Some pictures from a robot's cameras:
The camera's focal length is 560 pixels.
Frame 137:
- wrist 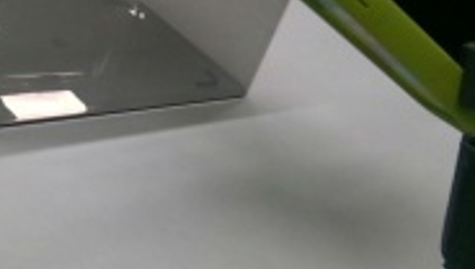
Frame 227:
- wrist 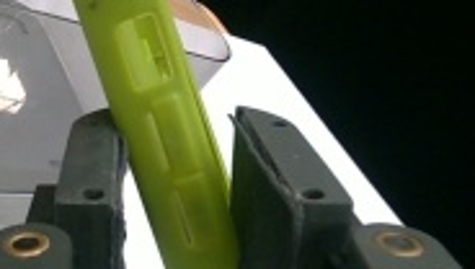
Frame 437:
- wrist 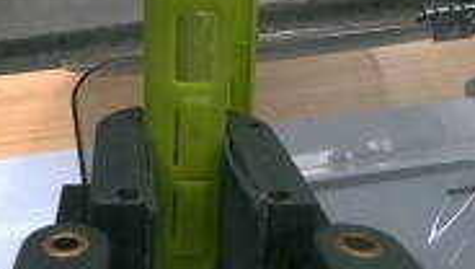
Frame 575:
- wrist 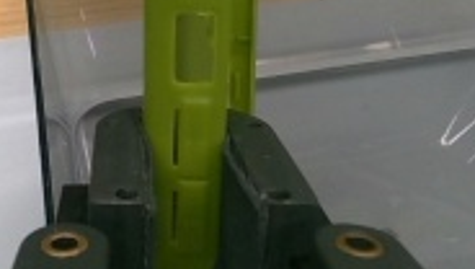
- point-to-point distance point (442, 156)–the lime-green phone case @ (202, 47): 184 mm
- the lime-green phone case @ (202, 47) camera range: 90 mm
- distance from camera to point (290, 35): 279 mm
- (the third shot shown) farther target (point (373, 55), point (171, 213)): Point (373, 55)
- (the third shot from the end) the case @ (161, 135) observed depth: 96 mm
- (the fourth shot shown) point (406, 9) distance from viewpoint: 297 mm
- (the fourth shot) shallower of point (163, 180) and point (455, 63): Point (163, 180)
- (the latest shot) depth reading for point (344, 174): 239 mm
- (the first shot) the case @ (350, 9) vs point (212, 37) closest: The case @ (350, 9)
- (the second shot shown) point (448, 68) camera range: 1267 mm
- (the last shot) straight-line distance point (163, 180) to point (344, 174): 156 mm
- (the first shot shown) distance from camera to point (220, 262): 247 mm
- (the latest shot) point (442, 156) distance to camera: 251 mm
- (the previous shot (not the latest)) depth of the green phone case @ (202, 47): 90 mm
